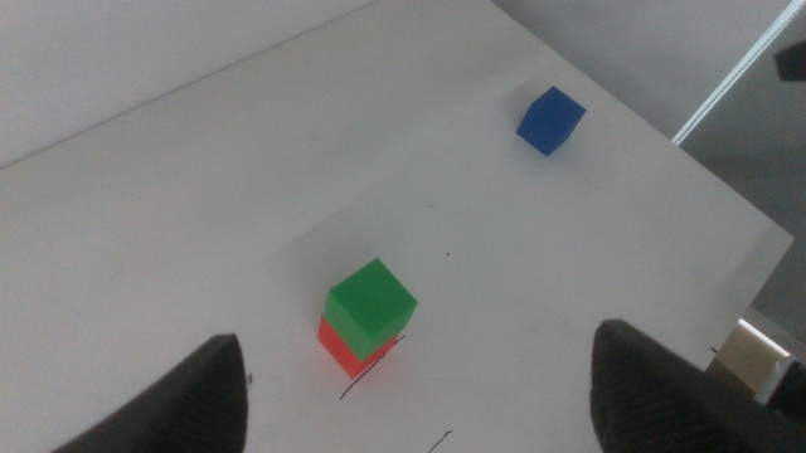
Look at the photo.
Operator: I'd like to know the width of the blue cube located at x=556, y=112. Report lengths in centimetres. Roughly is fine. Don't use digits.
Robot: Six centimetres
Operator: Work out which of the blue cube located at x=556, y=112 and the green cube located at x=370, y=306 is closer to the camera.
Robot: The green cube
